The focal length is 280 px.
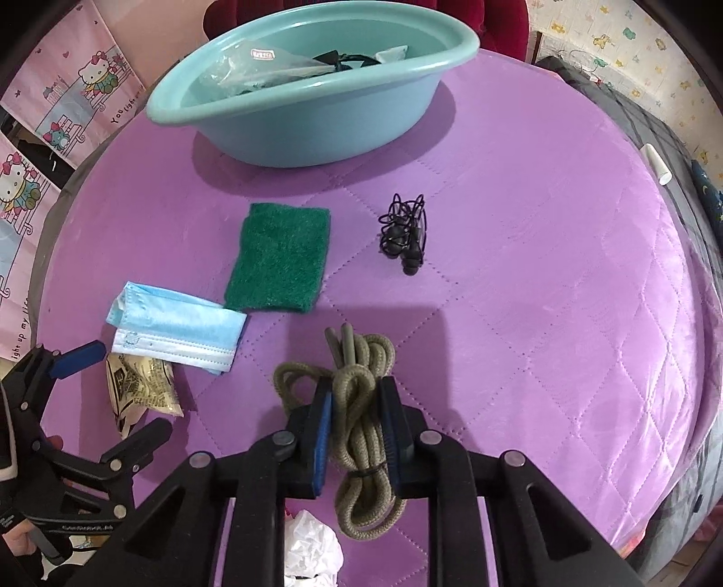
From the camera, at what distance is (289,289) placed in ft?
0.513

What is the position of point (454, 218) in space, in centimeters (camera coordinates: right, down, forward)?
(6.5, -6.3, 16.9)

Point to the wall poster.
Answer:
[59, 104]

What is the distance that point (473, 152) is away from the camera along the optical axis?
18.4cm

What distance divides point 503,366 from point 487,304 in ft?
0.124

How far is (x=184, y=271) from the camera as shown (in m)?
0.182

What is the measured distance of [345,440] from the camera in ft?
0.370

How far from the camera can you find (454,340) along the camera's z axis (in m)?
0.149

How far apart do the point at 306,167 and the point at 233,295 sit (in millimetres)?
115

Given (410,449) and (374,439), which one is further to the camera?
(374,439)

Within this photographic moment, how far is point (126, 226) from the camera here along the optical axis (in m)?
0.203

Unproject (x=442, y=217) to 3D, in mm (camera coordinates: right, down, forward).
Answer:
(57, -63, 171)

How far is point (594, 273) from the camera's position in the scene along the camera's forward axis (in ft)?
0.473

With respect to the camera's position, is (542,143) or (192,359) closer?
(192,359)

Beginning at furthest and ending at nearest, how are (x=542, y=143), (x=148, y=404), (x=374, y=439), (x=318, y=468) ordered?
(x=542, y=143), (x=148, y=404), (x=374, y=439), (x=318, y=468)

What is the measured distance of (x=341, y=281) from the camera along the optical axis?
0.167 m

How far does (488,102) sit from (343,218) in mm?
214

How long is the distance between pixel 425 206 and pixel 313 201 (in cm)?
7.9
